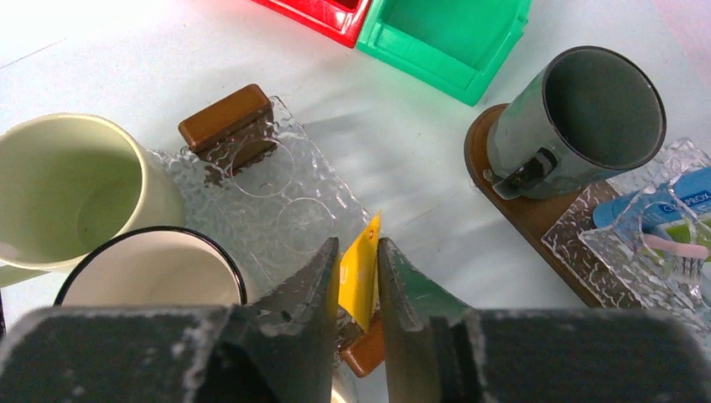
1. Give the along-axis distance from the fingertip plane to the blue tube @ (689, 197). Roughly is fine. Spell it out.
sixty-three millimetres
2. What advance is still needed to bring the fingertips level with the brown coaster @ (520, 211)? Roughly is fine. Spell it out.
one hundred five millimetres
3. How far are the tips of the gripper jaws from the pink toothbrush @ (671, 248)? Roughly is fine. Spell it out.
one hundred ninety-four millimetres
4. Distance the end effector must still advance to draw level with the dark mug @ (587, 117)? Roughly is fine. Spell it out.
one hundred forty-nine millimetres
